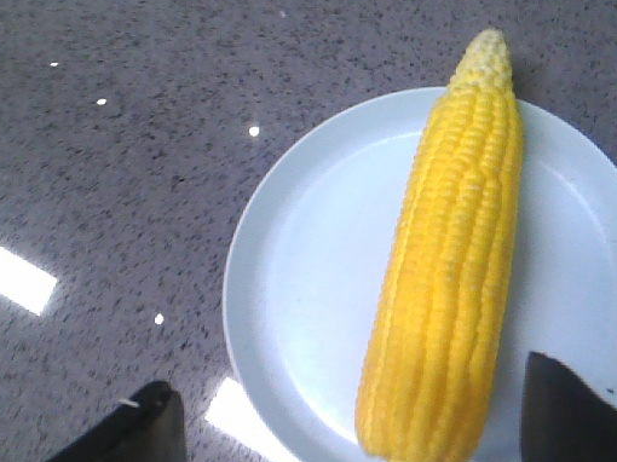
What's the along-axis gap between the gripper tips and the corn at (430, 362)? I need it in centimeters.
Something like 9.0cm.

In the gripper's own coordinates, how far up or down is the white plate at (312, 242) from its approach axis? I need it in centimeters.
Move the gripper 2.3cm down.

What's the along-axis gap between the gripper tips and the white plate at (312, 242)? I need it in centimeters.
Something like 17.4cm.

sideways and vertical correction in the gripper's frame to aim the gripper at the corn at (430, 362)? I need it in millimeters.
Go 27mm to the right and 40mm down.

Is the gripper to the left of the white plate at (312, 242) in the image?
no

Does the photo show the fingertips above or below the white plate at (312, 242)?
The fingertips appear below the white plate at (312, 242) in the photo.

